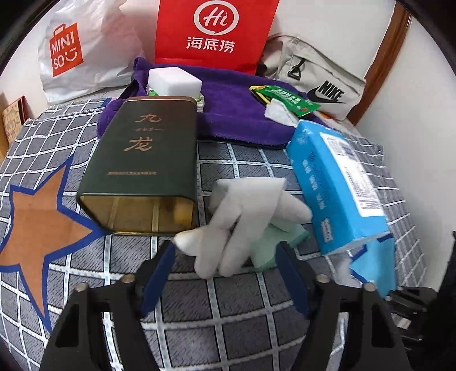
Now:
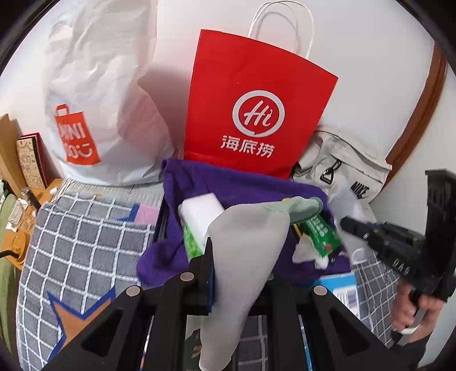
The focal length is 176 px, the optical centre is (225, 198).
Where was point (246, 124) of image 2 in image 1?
[206, 25]
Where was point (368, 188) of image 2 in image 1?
[342, 92]
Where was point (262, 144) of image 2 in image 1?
[223, 41]
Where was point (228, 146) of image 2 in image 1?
[193, 46]
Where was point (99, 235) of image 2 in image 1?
[71, 123]
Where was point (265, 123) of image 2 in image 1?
[223, 23]
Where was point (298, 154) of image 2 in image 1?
[259, 50]
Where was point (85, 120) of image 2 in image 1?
[77, 28]
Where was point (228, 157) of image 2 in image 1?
[194, 57]
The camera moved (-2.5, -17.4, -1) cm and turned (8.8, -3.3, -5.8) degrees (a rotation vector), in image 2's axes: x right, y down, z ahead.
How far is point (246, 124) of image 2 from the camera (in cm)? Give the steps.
Match in image 1: (206, 25)
Lens distortion: too large to triangulate
Depth ≈ 27.0 cm
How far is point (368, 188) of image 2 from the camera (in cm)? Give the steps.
Match in image 1: (342, 92)
Lens distortion: too large to triangulate
Depth ≈ 36.1 cm
